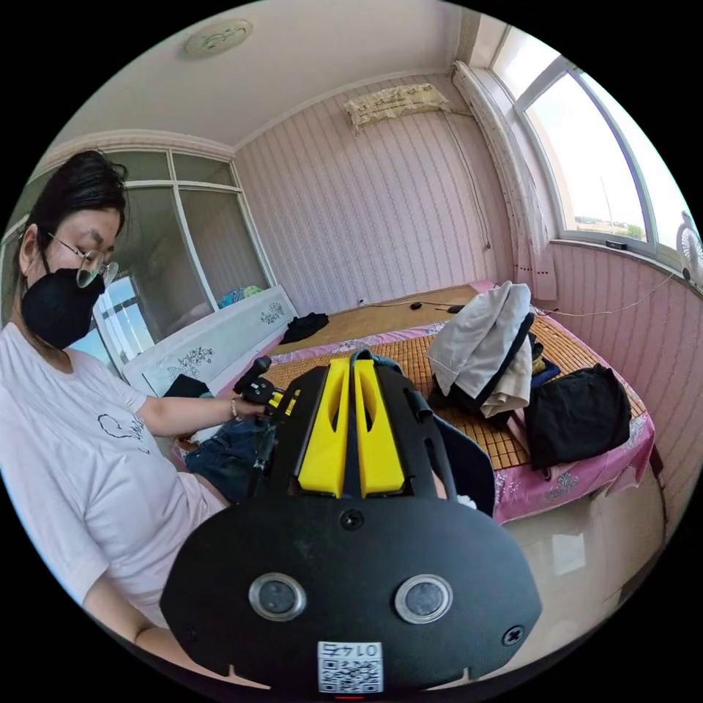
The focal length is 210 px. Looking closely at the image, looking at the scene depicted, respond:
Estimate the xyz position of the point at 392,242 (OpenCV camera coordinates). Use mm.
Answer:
(424, -1253, 1986)

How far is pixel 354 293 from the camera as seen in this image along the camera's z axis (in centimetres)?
238.1

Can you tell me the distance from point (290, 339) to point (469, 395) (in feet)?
5.898

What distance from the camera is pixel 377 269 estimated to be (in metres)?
2.177

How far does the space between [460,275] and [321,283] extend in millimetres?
1628

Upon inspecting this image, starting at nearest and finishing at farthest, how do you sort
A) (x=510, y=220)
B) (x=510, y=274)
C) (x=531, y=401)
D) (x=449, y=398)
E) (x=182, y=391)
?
(x=531, y=401)
(x=449, y=398)
(x=182, y=391)
(x=510, y=220)
(x=510, y=274)

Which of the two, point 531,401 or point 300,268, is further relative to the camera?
point 300,268

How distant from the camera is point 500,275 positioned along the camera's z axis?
187.4cm

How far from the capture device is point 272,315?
2.258m

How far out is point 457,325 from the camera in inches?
26.20

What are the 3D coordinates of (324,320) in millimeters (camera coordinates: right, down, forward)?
(-308, -433, 2237)

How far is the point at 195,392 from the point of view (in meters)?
0.968

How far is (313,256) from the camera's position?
2.232m

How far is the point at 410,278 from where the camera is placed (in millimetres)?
2156

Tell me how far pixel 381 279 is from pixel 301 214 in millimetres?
1198

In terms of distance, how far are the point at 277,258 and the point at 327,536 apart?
278.6 centimetres

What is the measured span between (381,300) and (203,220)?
2.228 m

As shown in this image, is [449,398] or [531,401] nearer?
[531,401]

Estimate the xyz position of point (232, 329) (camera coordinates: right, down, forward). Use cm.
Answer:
(-114.9, -28.4, 176.8)

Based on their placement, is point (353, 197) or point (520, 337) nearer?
point (520, 337)

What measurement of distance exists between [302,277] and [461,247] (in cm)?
188.2

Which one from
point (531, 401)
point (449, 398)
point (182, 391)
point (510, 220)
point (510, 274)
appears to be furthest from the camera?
point (510, 274)

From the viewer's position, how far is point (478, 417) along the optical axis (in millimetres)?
612
